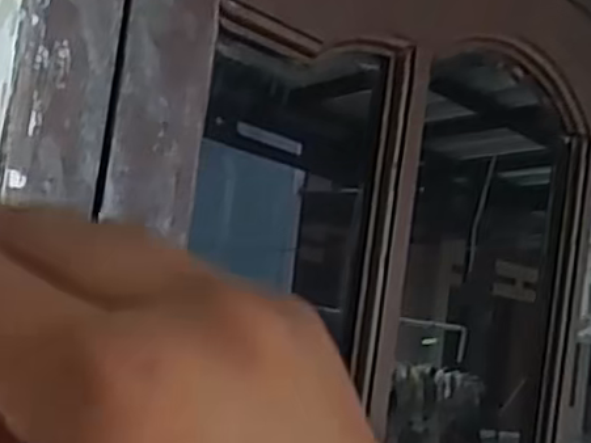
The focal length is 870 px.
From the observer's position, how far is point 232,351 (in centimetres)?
15.2

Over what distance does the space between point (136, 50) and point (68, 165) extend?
0.055 metres

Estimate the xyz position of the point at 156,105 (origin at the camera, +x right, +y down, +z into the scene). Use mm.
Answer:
(-57, -47, 358)

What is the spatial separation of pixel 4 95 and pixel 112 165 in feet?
0.164

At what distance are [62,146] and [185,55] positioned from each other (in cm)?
7.0

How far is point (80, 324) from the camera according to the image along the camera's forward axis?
14.8cm

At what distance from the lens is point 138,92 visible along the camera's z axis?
13.73 inches

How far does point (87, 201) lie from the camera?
0.336 m

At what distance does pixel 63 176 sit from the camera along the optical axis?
32.9 centimetres

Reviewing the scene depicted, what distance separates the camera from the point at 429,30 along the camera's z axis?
481 millimetres

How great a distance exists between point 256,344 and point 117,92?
0.211 meters

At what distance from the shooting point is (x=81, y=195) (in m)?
0.335

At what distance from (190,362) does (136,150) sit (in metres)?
0.215

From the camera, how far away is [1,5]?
1.015ft

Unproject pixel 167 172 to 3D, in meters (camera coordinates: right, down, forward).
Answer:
(-0.053, -0.020, 0.362)

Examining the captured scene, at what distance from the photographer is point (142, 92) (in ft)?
1.151

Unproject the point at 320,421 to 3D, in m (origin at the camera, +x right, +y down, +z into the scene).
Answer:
(0.005, 0.038, 0.166)
